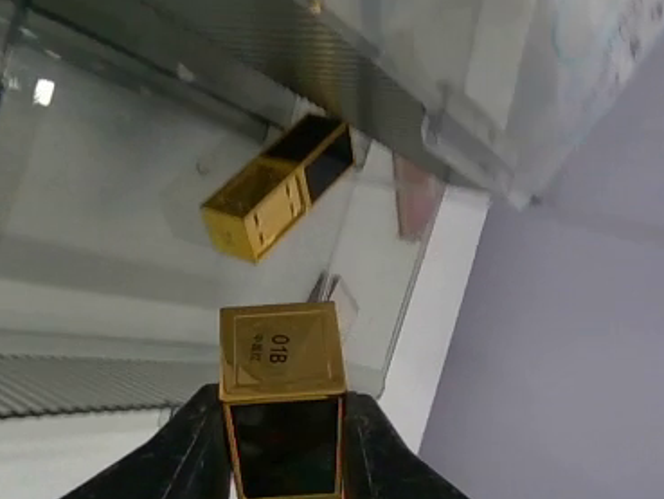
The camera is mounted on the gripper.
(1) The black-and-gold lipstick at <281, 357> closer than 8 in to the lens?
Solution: Yes.
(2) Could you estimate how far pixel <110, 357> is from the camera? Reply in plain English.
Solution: Seen from the camera, pixel <110, 357> lies at a depth of 12.8 in.
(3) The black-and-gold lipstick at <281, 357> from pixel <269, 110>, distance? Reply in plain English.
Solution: A straight line from the black-and-gold lipstick at <281, 357> to pixel <269, 110> would be 10.6 in long.
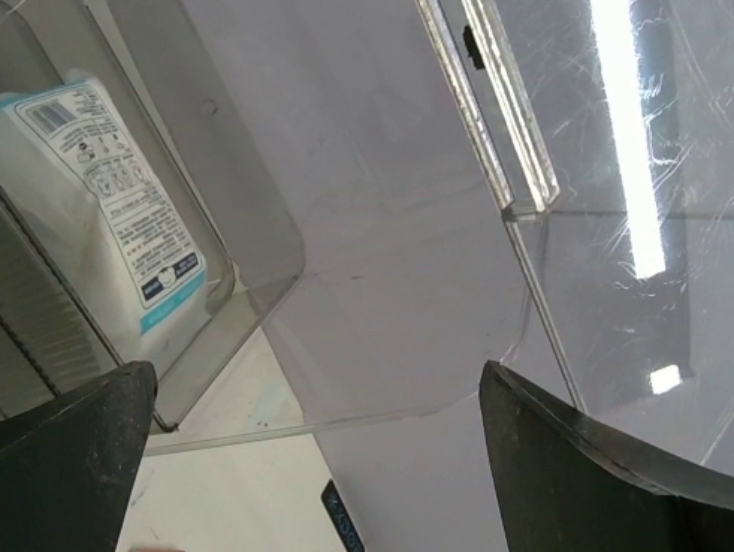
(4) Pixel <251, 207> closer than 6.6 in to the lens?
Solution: No.
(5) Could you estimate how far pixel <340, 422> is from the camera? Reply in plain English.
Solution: Seen from the camera, pixel <340, 422> lies at a depth of 8.8 in.
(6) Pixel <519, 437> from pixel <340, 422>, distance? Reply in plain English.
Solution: A straight line from pixel <519, 437> to pixel <340, 422> would be 4.5 in long.
